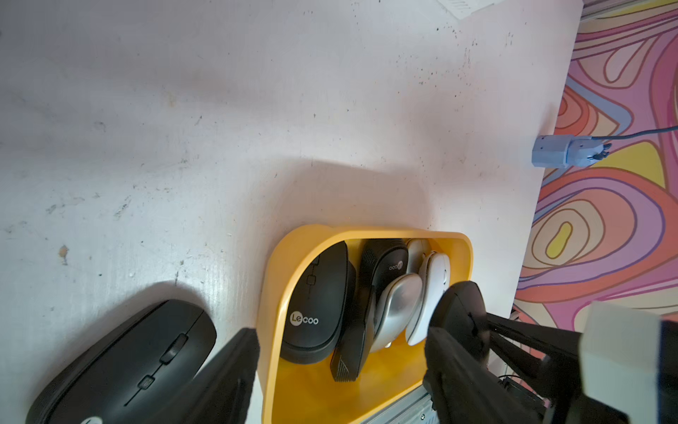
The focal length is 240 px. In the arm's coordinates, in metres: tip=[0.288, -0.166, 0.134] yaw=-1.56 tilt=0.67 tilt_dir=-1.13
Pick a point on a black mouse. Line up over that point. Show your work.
Black mouse: at (121, 380)
Spot straight below the gripper: (280, 278)
Gap right in the image ≈ -0.085 m
Gap up in the image ≈ -0.049 m
Image right, in the arm's axes = (cos(yaw), sin(yaw)) = (cos(-1.56), sin(-1.56)) = (0.011, -1.000)
Image up, in the arm's axes = (-sin(yaw), cos(yaw)) = (1.000, 0.011)
Move = gap right × image right + gap up × image up = -0.085 × (0.011, -1.000) + (-0.049) × (1.000, 0.011) = (-0.050, 0.084) m
Target = tip + move = (0.288, -0.166) + (-0.050, 0.084) = (0.238, -0.082) m
Length of the move = √((-0.050)² + 0.084²) = 0.098 m
Lined up to begin with (within 0.02 m)? 0.098 ≥ 0.02, so no
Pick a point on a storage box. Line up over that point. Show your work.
Storage box: at (304, 396)
Spot straight below the gripper: (280, 278)
Gap right in the image ≈ 0.028 m
Gap up in the image ≈ -0.126 m
Image right, in the arm's axes = (cos(yaw), sin(yaw)) = (cos(-1.56), sin(-1.56)) = (0.011, -1.000)
Image up, in the arm's axes = (-sin(yaw), cos(yaw)) = (1.000, 0.011)
Move = gap right × image right + gap up × image up = 0.028 × (0.011, -1.000) + (-0.126) × (1.000, 0.011) = (-0.126, -0.029) m
Target = tip + move = (0.288, -0.166) + (-0.126, -0.029) = (0.162, -0.195) m
Length of the move = √((-0.126)² + (-0.029)²) = 0.129 m
Lined up to begin with (within 0.02 m)? 0.129 ≥ 0.02, so no
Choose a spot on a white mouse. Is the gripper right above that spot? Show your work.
White mouse: at (434, 272)
Spot straight below the gripper: (280, 278)
Gap right in the image ≈ 0.189 m
Gap up in the image ≈ -0.056 m (measured in the arm's xy plane; from this camera angle, the point appears above the landing spot)
Image right, in the arm's axes = (cos(yaw), sin(yaw)) = (cos(-1.56), sin(-1.56)) = (0.011, -1.000)
Image up, in the arm's axes = (-sin(yaw), cos(yaw)) = (1.000, 0.011)
Move = gap right × image right + gap up × image up = 0.189 × (0.011, -1.000) + (-0.056) × (1.000, 0.011) = (-0.054, -0.190) m
Target = tip + move = (0.288, -0.166) + (-0.054, -0.190) = (0.234, -0.356) m
Length of the move = √((-0.054)² + (-0.190)²) = 0.198 m
Lined up (within 0.02 m)? 0.198 ≥ 0.02, so no
